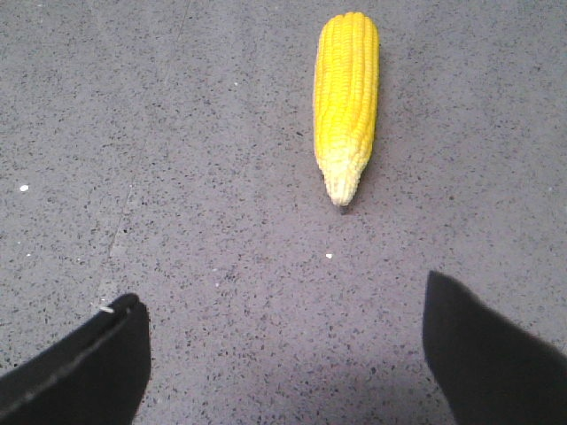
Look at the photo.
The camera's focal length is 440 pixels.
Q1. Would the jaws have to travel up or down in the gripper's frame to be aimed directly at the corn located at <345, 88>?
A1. up

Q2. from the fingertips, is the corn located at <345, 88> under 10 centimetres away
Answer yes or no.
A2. no

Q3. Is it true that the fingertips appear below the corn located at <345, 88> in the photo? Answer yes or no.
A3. yes

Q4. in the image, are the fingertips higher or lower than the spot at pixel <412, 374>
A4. higher

